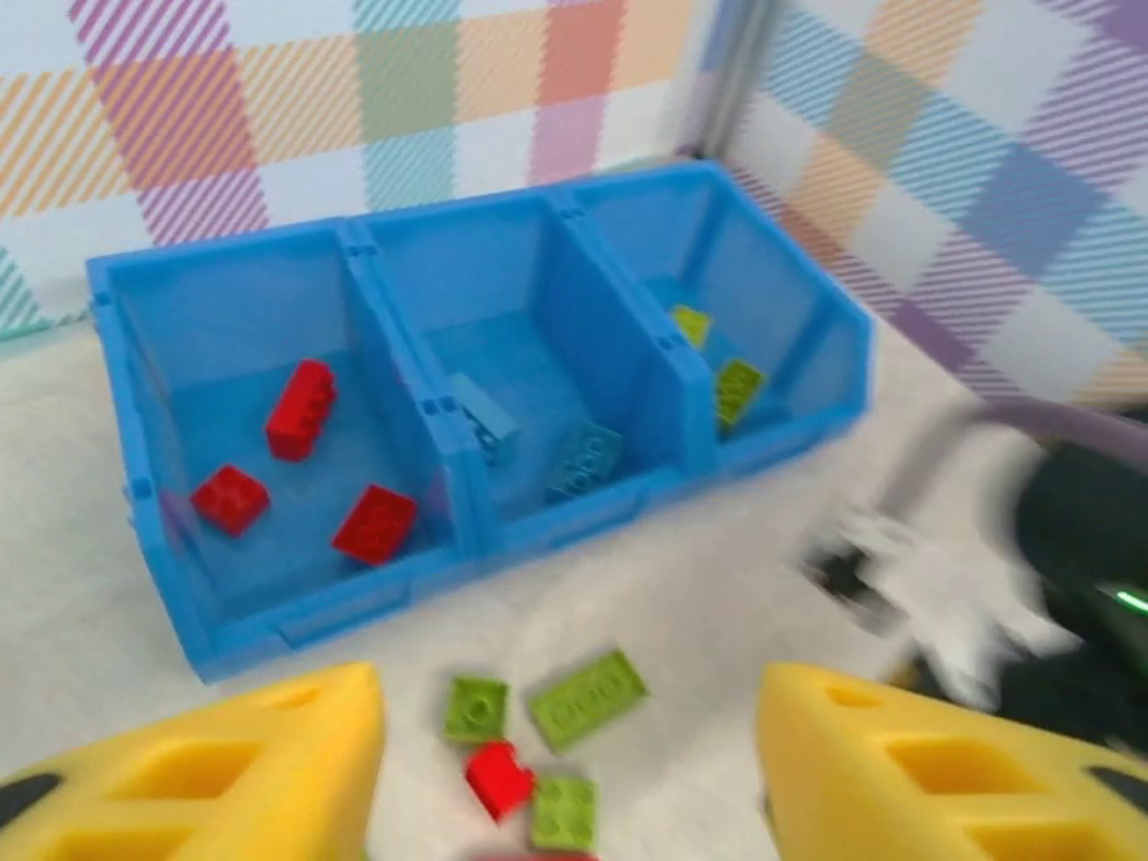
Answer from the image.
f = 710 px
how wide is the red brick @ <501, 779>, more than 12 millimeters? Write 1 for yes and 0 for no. 1
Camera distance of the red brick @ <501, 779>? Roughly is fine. It's roughly 35 centimeters from the lens.
